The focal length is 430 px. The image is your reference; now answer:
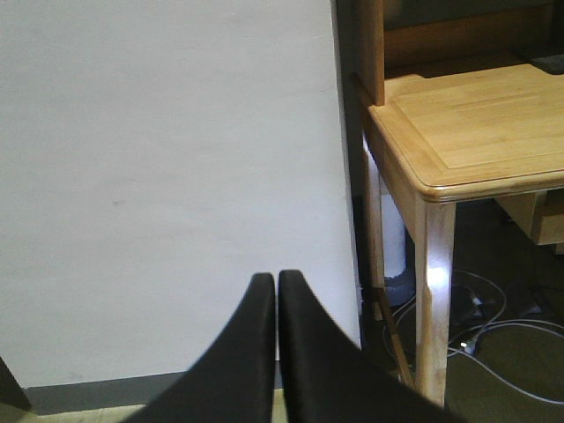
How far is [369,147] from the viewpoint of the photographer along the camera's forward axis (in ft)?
2.79

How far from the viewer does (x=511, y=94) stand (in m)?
0.72

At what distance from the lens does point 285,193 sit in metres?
0.86

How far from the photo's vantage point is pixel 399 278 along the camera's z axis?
1.30 m

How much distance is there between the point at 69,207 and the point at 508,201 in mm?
780

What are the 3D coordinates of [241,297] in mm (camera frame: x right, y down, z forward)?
(-73, 240, 999)

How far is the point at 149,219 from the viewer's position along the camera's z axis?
890 mm

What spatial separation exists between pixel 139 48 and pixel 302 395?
0.74 meters

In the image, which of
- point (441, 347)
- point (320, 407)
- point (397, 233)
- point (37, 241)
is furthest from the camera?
point (397, 233)

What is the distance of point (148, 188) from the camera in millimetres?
853

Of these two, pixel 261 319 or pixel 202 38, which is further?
pixel 202 38

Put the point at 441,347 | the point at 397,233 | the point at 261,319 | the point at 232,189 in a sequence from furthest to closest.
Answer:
the point at 397,233 → the point at 232,189 → the point at 441,347 → the point at 261,319

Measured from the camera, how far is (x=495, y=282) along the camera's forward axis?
1.37m

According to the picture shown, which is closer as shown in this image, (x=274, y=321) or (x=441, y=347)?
(x=274, y=321)

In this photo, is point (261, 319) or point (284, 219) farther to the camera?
point (284, 219)

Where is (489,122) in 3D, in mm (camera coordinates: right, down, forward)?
(318, -103, 646)

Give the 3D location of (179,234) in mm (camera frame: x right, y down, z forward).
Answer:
(-194, 88, 909)

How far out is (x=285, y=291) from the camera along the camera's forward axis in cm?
10.2

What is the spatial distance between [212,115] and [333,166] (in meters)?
0.24

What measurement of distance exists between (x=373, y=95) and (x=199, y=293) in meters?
0.57

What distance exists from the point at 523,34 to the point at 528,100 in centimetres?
31.9

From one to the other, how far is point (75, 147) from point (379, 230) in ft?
2.48

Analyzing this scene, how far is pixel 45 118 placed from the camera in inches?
30.69
